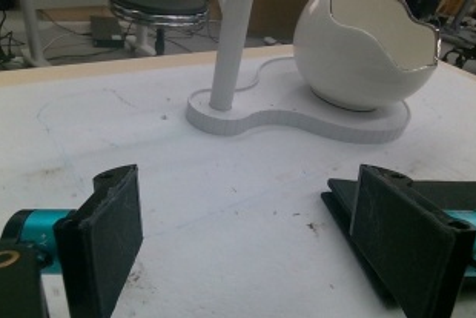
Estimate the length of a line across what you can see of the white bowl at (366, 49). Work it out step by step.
Real size ≈ 13.3 cm
Edge pixels: (295, 55), (436, 55)
Apparent size = 436 − 295 = 141 px
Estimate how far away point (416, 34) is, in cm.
32.9
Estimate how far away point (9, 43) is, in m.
1.678
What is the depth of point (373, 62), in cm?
27.2
